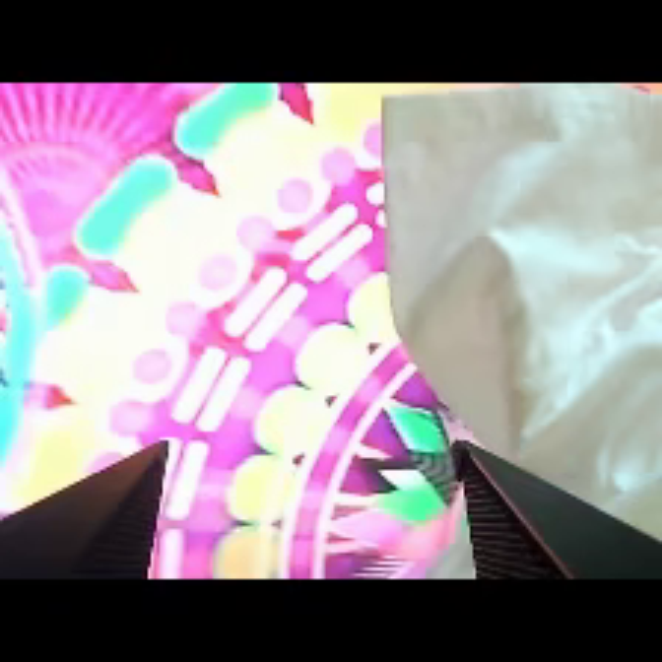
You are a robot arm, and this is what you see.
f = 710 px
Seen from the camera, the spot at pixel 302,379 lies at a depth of 14.2 inches.
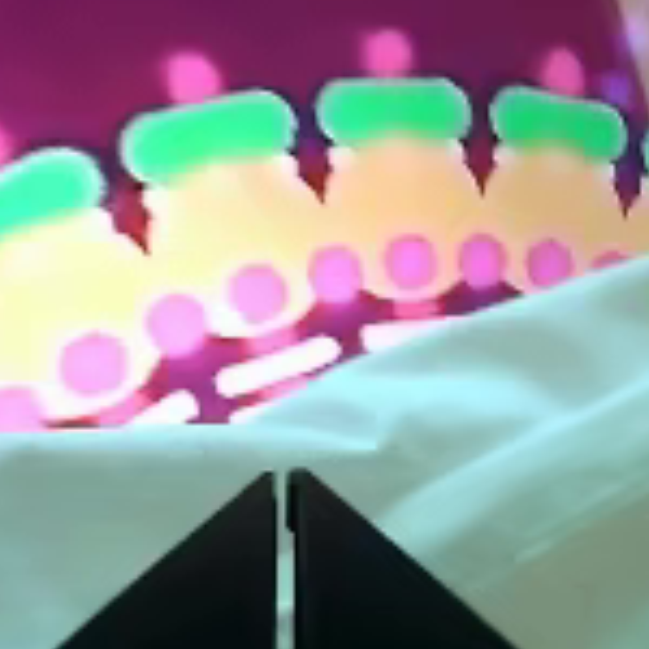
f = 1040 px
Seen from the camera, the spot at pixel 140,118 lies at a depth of 11.9 inches.
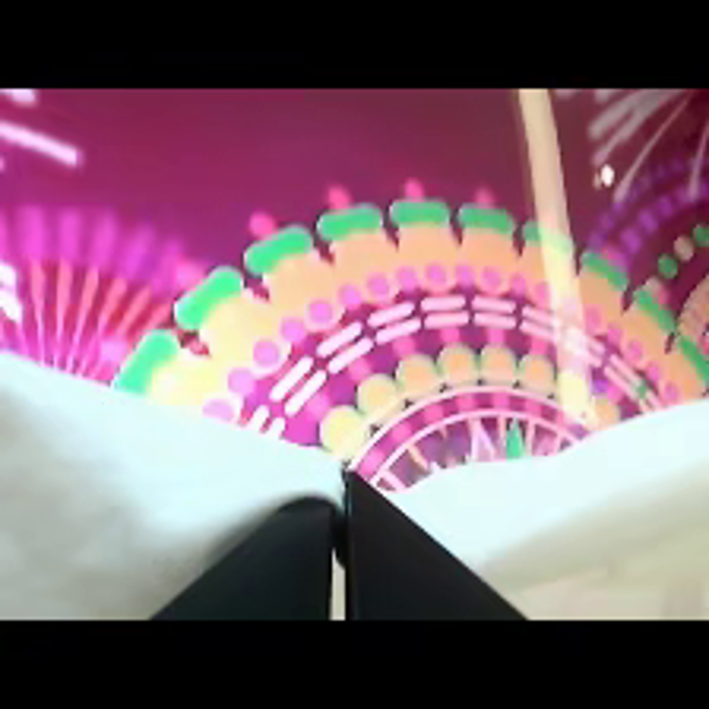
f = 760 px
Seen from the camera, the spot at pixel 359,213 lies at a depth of 20.8 inches.
